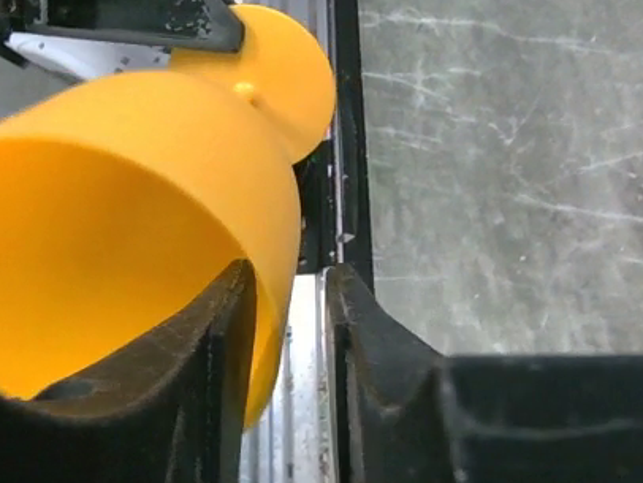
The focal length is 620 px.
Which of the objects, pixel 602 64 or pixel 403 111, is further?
pixel 403 111

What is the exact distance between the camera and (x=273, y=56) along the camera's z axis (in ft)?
0.825

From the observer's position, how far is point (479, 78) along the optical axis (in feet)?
1.675

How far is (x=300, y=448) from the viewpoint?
20.12 inches

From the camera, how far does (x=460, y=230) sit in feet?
1.622

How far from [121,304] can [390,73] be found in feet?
1.341

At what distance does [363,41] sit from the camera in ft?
1.834

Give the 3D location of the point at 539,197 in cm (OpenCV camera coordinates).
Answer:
(16.6, -3.4, 47.5)

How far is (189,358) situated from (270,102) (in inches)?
7.21

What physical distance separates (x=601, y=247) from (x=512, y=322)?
84 millimetres

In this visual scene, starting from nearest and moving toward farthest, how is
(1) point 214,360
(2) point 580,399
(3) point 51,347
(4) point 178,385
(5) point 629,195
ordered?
(2) point 580,399, (4) point 178,385, (1) point 214,360, (3) point 51,347, (5) point 629,195

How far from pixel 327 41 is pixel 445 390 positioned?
0.565m

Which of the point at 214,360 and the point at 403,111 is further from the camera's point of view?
the point at 403,111

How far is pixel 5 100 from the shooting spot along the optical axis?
2.418 ft

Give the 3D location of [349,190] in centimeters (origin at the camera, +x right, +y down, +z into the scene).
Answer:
(2.4, -4.4, 53.8)

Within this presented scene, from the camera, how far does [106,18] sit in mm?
242

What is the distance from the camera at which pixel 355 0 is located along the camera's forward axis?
0.570 metres

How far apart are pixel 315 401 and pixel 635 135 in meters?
0.320

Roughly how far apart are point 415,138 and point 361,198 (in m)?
0.068

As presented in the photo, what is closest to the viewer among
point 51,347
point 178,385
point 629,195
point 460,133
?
point 178,385

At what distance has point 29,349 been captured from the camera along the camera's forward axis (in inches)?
6.42

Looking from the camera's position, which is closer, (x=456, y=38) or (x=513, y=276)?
(x=513, y=276)

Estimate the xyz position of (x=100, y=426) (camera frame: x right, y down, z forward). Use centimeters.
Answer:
(-1.8, 1.5, 5.2)
